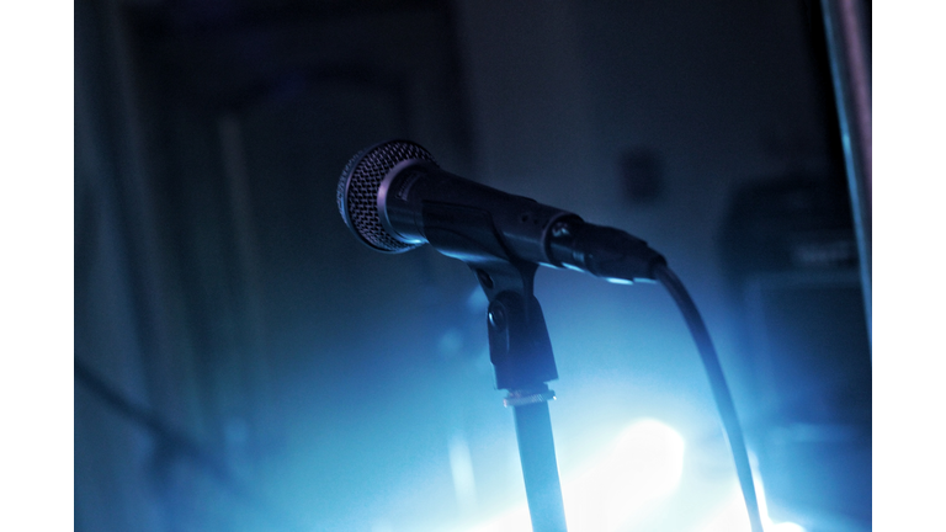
How long is the microphone @ (x=474, y=219)? [centimetres]
14.9

distance camera the microphone @ (x=474, y=219)
[centimetres]
35.4

In the real world, how wide is the microphone mesh grille @ (x=367, y=190)? [centimetres]
4.9

